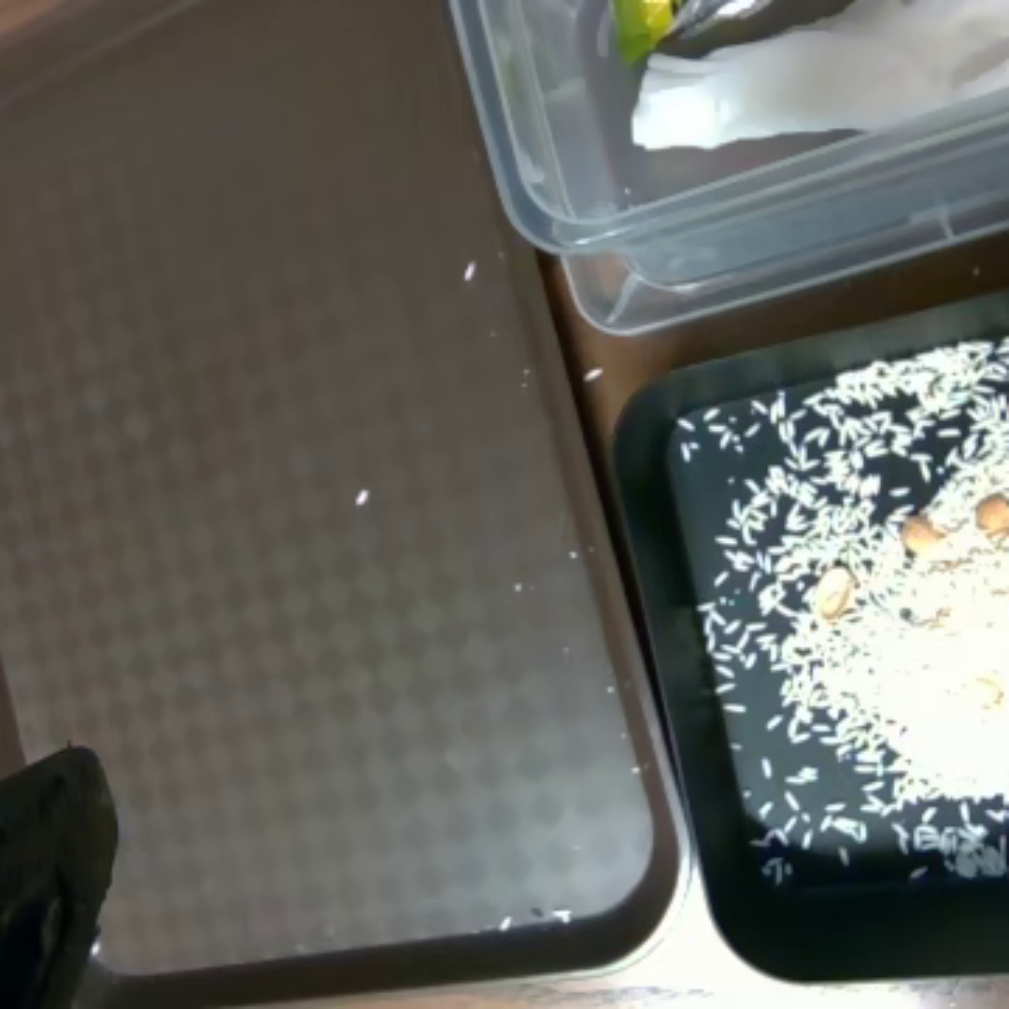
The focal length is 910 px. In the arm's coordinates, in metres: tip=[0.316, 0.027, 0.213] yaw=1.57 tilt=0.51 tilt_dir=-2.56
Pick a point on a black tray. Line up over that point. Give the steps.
Black tray: at (853, 923)
Spot straight below the gripper: (744, 600)
Error right in the image ≈ 0.036 m
Error up in the image ≈ -0.104 m
Image right, in the arm's axes = (cos(yaw), sin(yaw)) = (cos(1.57), sin(1.57)) = (0.001, 1.000)
Image up, in the arm's axes = (-sin(yaw), cos(yaw)) = (-1.000, 0.001)
Move = error right × image right + error up × image up = 0.036 × (0.001, 1.000) + (-0.104) × (-1.000, 0.001) = (0.104, 0.036) m
Target = tip + move = (0.316, 0.027) + (0.104, 0.036) = (0.420, 0.063) m
Distance to move = √(0.104² + 0.036²) = 0.110 m
Lined up before moving (within 0.02 m)? 0.110 ≥ 0.02, so no
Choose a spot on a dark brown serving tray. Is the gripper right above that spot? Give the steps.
Dark brown serving tray: at (273, 584)
Spot straight below the gripper: (744, 600)
Error right in the image ≈ -0.182 m
Error up in the image ≈ -0.002 m
Image right, in the arm's axes = (cos(yaw), sin(yaw)) = (cos(1.57), sin(1.57)) = (0.001, 1.000)
Image up, in the arm's axes = (-sin(yaw), cos(yaw)) = (-1.000, 0.001)
Move = error right × image right + error up × image up = -0.182 × (0.001, 1.000) + (-0.002) × (-1.000, 0.001) = (0.002, -0.182) m
Target = tip + move = (0.316, 0.027) + (0.002, -0.182) = (0.318, -0.155) m
Distance to move = √(0.002² + (-0.182)²) = 0.182 m
Lined up (within 0.02 m)? 0.182 ≥ 0.02, so no
